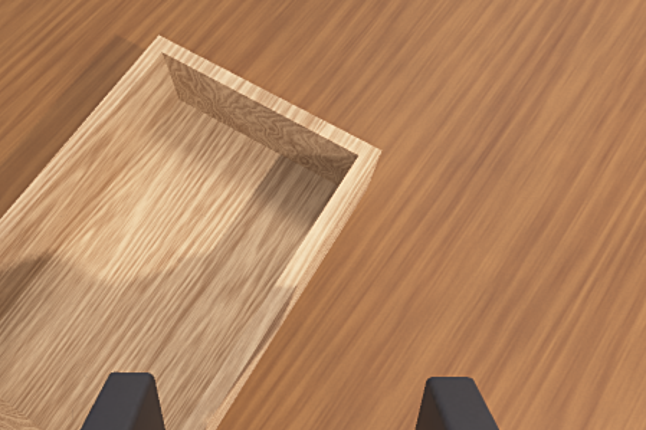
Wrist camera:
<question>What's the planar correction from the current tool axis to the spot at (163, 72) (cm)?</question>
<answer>Just 5.3 cm left and 6.1 cm up.</answer>
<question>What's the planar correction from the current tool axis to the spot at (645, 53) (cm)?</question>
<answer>Just 16.5 cm right and 6.7 cm up.</answer>
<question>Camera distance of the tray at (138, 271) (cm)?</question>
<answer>Depth: 17.1 cm.</answer>
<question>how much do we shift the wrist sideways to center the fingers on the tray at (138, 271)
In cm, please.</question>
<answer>Probably 6.1 cm left.</answer>
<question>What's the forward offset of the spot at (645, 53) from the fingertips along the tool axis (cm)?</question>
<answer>About 15.8 cm, forward only.</answer>
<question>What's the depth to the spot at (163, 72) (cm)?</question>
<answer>I'd say 17.4 cm.</answer>
